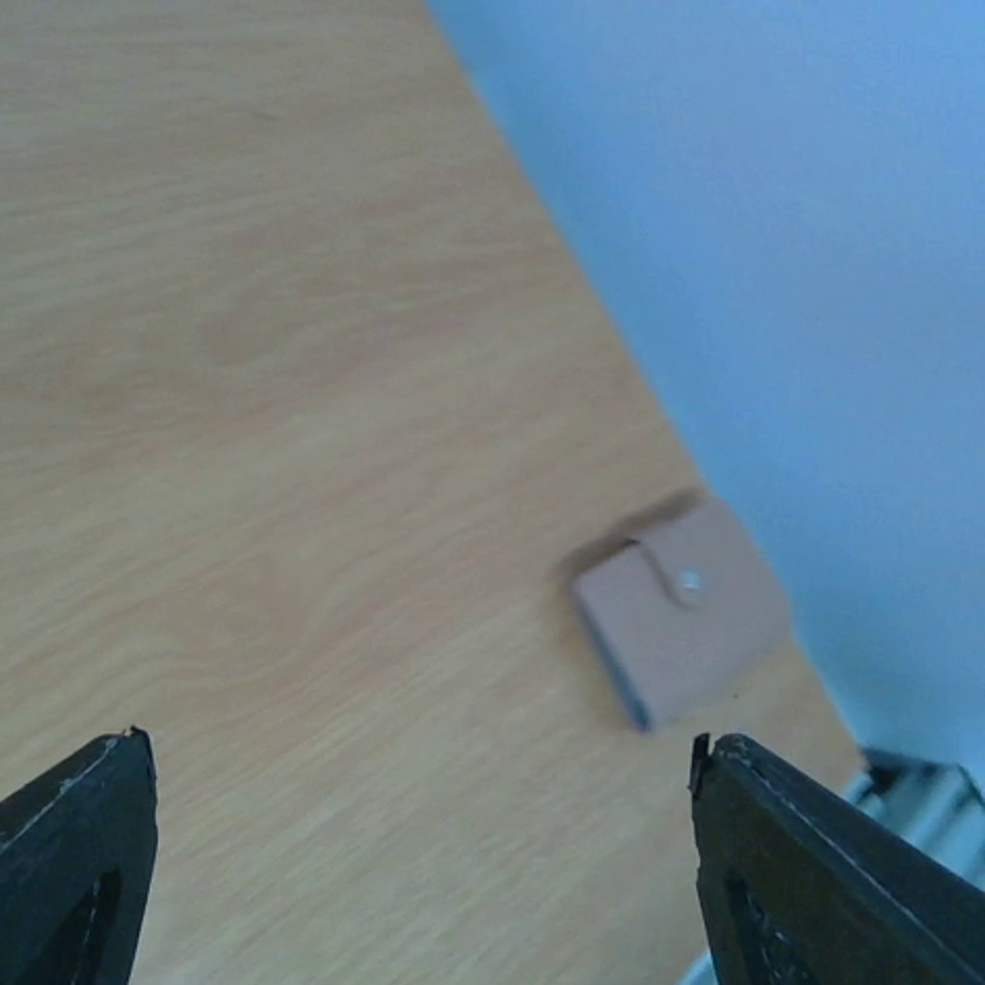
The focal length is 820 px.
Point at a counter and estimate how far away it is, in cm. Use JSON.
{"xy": [175, 312], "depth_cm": 33.6}
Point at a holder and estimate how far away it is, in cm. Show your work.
Location: (680, 607)
Opposite edges: (635, 529), (724, 686)
Size in the image = √((724 − 635)² + (686 − 529)²) = 180 px
Physical size ≈ 8.3 cm
Depth = focal length × physical size / size in the image = 820 × 8.3 / 180 = 37.8 cm
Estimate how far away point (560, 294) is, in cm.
42.8
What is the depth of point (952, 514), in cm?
38.0
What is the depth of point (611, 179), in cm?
43.6
